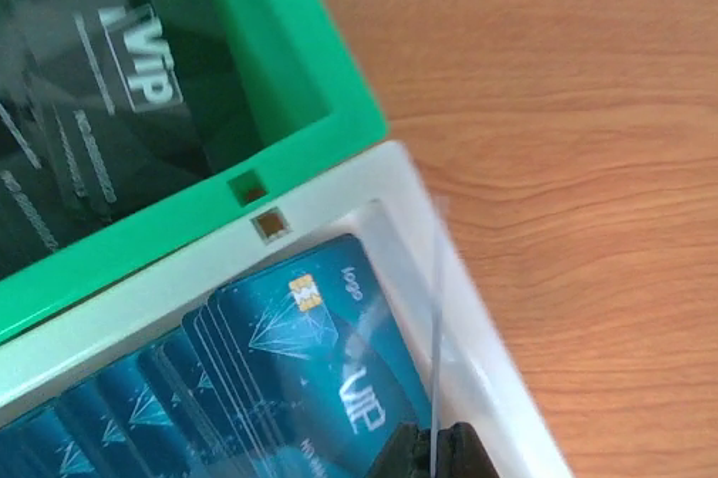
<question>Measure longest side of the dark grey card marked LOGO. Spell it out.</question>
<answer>three centimetres</answer>
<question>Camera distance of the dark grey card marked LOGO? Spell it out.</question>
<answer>seventeen centimetres</answer>
